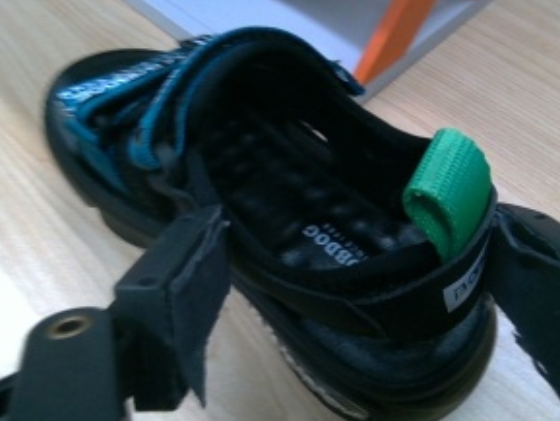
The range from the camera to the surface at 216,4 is 24.2 cm.
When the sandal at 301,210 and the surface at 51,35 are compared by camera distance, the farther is the surface at 51,35.
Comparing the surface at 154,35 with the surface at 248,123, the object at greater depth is the surface at 154,35.
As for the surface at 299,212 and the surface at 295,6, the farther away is the surface at 295,6.
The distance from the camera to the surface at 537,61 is 22.4 cm.
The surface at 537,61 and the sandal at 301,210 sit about 18.9 cm from each other.
